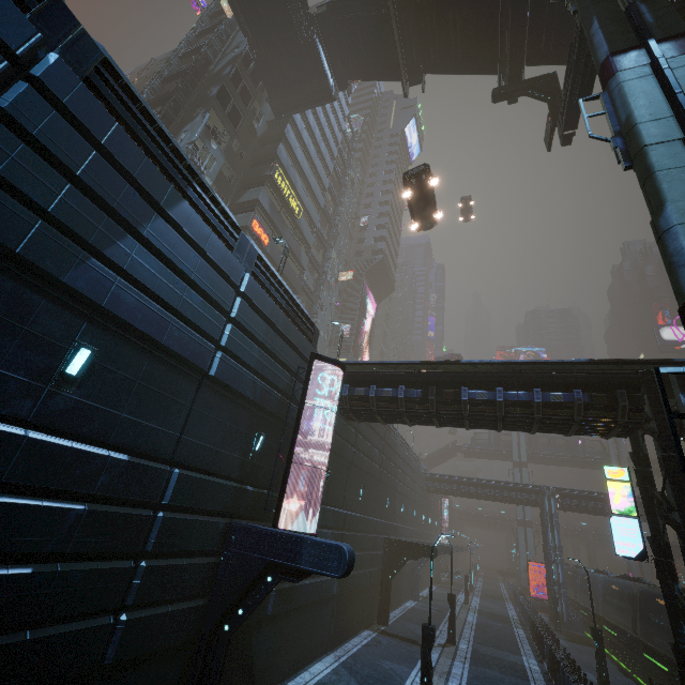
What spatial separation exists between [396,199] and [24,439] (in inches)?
2800

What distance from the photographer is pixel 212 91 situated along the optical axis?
25.8 metres

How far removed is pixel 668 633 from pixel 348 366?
78.3ft

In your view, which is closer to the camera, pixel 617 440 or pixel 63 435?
pixel 63 435

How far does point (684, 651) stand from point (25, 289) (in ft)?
64.6

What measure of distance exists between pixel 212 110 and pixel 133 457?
27.2 m

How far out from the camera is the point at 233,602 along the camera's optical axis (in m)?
8.67

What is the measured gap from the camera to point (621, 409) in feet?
40.1

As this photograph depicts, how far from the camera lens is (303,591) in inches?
530

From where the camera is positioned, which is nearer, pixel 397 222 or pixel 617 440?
pixel 617 440

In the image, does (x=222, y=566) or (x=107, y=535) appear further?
(x=222, y=566)

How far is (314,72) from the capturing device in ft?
94.8

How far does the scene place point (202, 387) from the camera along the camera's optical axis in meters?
9.20

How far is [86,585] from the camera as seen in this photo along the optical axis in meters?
6.21

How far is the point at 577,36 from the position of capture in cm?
1539

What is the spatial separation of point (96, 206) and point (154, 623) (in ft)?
29.1

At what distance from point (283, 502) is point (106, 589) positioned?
5.57 meters

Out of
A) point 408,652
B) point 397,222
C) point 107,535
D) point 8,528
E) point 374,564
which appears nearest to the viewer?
point 8,528

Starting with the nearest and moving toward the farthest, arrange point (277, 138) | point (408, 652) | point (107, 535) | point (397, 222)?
point (107, 535)
point (408, 652)
point (277, 138)
point (397, 222)

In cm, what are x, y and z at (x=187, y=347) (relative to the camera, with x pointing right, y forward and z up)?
(-384, 851, -12)

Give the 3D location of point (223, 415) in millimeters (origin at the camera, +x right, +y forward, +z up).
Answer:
(-3449, 9898, -2119)

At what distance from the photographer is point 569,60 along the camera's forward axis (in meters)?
16.2

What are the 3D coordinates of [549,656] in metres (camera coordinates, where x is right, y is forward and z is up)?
(10.92, 18.06, -16.57)
